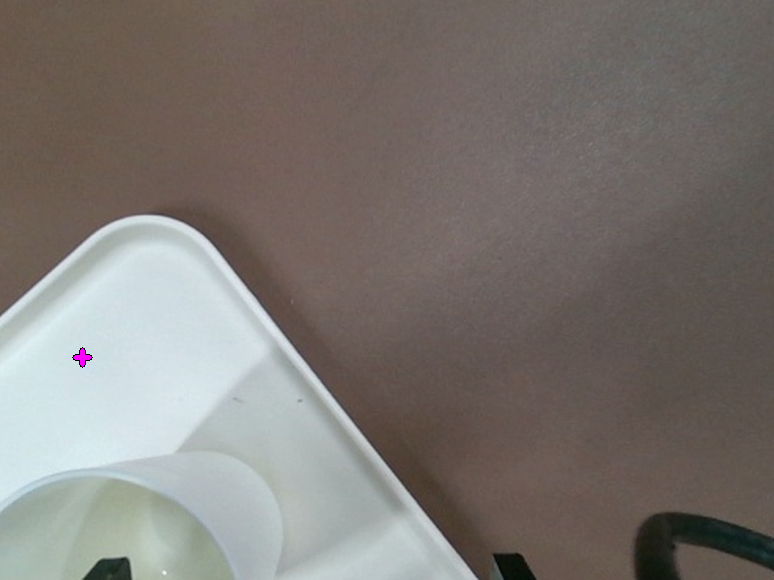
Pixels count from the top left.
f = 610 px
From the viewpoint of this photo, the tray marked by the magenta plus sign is 23 centimeters away.
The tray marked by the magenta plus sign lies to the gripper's left.
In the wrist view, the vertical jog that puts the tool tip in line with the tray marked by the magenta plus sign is 5 centimeters up.
